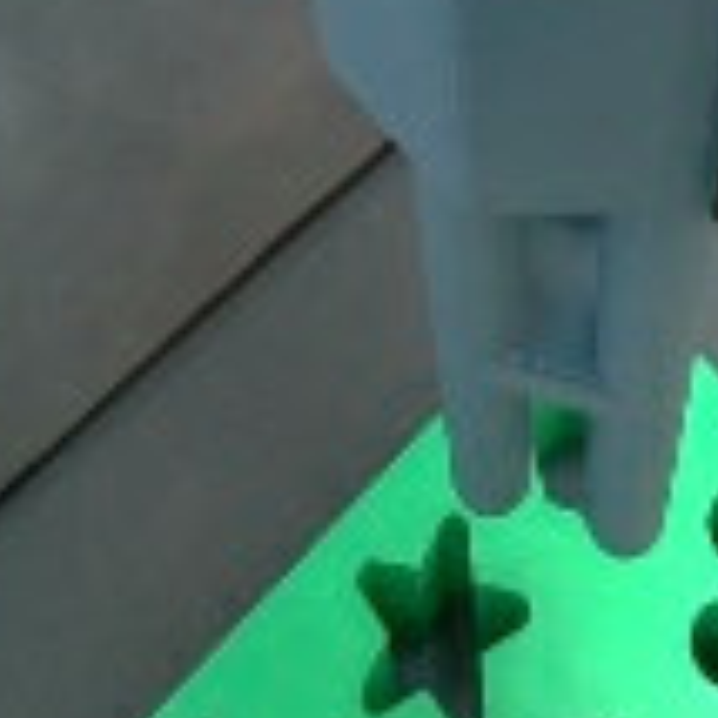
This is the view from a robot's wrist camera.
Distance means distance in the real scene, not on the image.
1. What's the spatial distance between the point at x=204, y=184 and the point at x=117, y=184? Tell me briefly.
The distance is about 3.5 centimeters.
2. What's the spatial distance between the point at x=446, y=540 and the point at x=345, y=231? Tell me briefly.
The distance is about 14.5 centimeters.
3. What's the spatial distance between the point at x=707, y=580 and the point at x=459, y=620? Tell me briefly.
The distance is about 9.3 centimeters.
